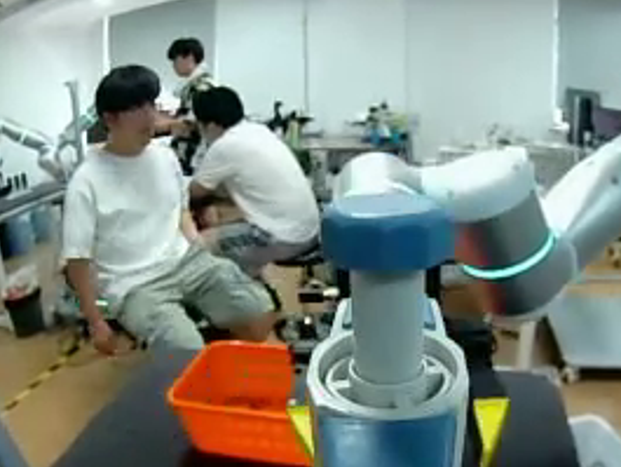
Kindly provide the distance between the surface at 223,156 and the surface at 535,123. Answer in m. Roughly is fine.
Answer:
3.8
Kindly provide the distance between the surface at 15,362 and the surface at 80,195. Answer in m. Roughly is fine.
Answer:
1.6
Kindly provide the distance between the surface at 310,5 and the surface at 73,210. Answer in m. Roughly is fine.
Answer:
4.4
Checking: how far is the surface at 80,195 from my camera right now, in m? Roughly is fine.
Answer:
1.5
The surface at 73,210 and the surface at 223,156: which of them is farther from the lens?
Answer:
surface at 223,156
does the surface at 15,362 sit closer to the lens than the surface at 535,123 does
Answer:
yes
Please tell me the depth of the surface at 310,5 as seen from the camera. Answer in m. Roughly is fine.
Answer:
5.1
